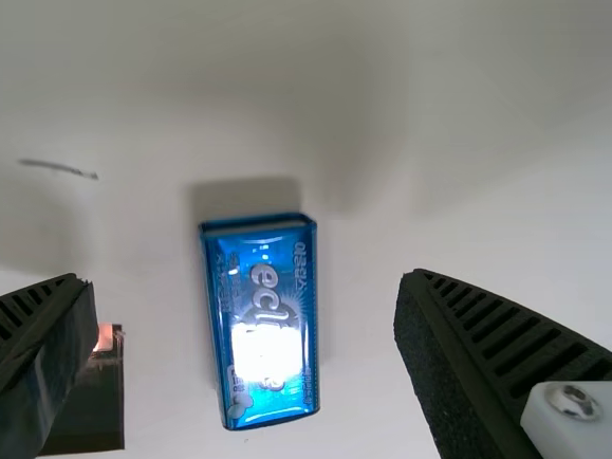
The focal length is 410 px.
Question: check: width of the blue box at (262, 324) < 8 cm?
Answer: yes

